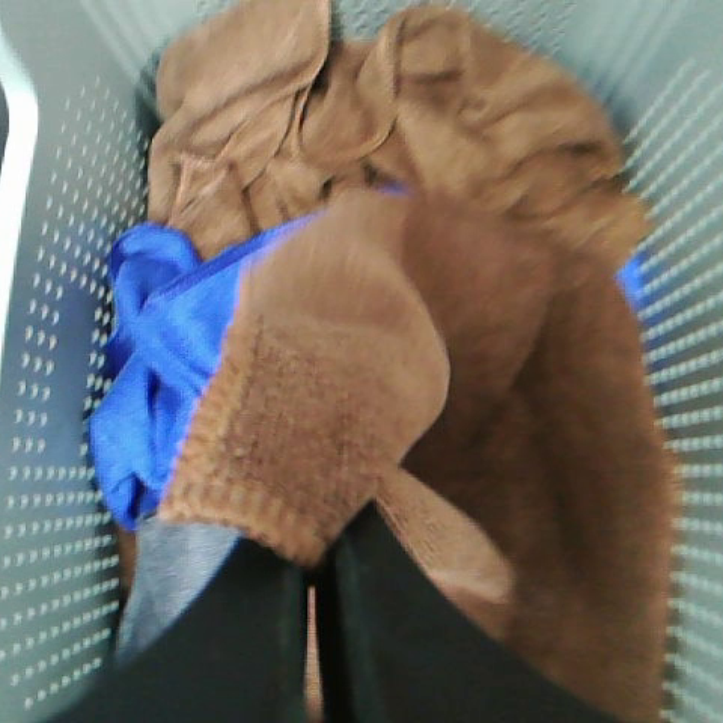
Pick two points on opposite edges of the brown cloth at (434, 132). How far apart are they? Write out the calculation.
Actual size ≈ 20.6 cm
Opposite edges: (162, 126), (614, 136)
Size in the image = √((614 - 162)² + (136 - 126)²) = 452 px
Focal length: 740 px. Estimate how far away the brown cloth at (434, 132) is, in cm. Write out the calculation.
Distance from the camera = focal length × actual size / size in the image = 740 × 20.6 / 452 = 33.7 cm
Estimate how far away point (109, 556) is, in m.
0.355
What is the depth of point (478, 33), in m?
0.349
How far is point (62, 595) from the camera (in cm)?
30.7
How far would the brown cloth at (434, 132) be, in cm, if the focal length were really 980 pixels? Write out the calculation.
Distance from the camera = focal length × actual size / size in the image = 980 × 20.6 / 452 = 44.7 cm
